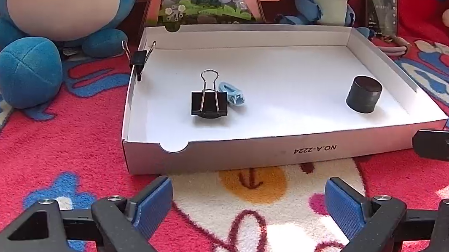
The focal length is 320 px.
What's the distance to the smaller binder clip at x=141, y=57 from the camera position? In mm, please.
313 mm from the camera.
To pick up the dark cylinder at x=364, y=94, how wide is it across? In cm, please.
I'd estimate 3.2 cm.
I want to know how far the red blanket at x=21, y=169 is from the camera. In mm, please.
Its depth is about 212 mm.
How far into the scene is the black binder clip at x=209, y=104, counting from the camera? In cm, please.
It's roughly 28.6 cm from the lens.
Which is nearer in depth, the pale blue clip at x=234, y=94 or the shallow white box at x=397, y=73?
It's the pale blue clip.
